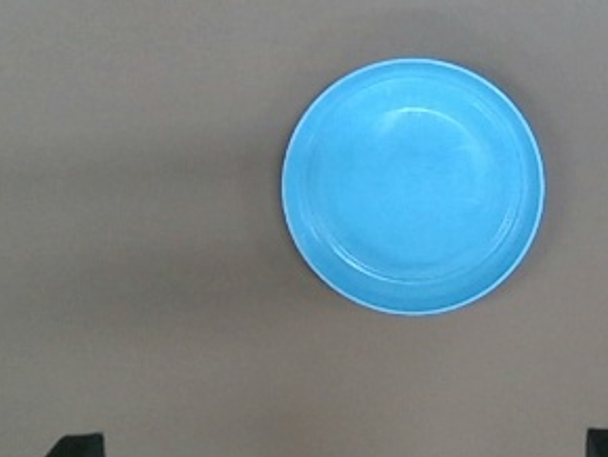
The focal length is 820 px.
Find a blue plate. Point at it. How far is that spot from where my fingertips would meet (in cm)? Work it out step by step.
Where the fingertips would meet: at (346, 445), depth: about 16.4 cm
Blue plate: at (411, 165), depth: about 62.7 cm
Forward = object depth - fingertip depth = 62.7 - 16.4 = 46.3 cm
Right of the fingertips: about 1.9 cm
Down from the fingertips: about -4.7 cm
Straight-line distance = sqrt(forward^2 + right^2 + down^2) = sqrt(46.3^2 + 1.9^2 + (-4.7)^2) = 46.6 cm
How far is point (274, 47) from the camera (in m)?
0.62
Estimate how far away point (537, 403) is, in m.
0.66
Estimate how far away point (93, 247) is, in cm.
65.5
